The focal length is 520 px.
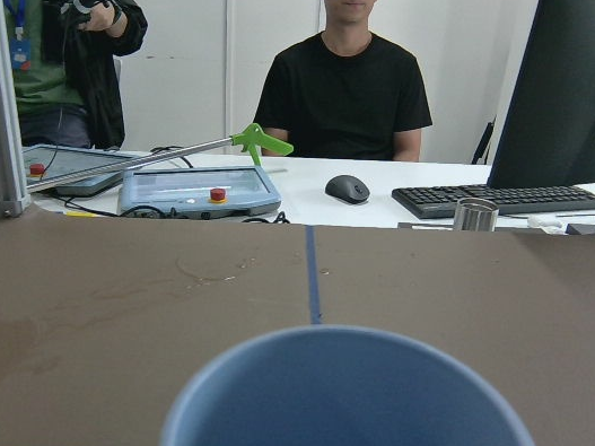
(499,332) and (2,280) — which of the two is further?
(2,280)

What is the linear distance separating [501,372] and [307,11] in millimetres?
2244

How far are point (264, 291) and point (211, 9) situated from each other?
214.8cm

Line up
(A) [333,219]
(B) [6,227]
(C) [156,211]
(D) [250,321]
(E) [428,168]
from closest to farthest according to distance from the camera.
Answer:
(D) [250,321] < (B) [6,227] < (C) [156,211] < (A) [333,219] < (E) [428,168]

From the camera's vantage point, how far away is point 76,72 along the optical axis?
155.4 centimetres

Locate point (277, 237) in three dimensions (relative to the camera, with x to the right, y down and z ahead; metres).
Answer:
(-0.026, 0.018, 0.657)

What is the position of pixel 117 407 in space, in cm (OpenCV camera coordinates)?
(-12.9, 13.2, 37.3)

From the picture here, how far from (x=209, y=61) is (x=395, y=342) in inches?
96.11

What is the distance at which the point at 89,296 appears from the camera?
1.664 feet

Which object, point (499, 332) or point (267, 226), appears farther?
point (267, 226)

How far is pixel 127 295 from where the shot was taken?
0.513 meters

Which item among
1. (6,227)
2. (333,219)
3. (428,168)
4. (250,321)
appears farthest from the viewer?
(428,168)

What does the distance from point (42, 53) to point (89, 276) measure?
1218mm

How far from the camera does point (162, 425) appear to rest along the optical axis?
0.360 metres

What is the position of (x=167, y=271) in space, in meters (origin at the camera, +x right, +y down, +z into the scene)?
(-0.140, 0.053, 0.562)

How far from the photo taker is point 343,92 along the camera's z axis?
1.534 metres

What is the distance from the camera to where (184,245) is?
62.3cm

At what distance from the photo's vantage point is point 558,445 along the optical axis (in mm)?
364

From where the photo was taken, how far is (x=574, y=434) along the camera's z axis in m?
0.374

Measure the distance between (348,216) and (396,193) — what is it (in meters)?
0.157

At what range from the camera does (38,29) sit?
1.487 m

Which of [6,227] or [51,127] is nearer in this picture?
[6,227]

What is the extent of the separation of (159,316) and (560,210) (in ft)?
2.999
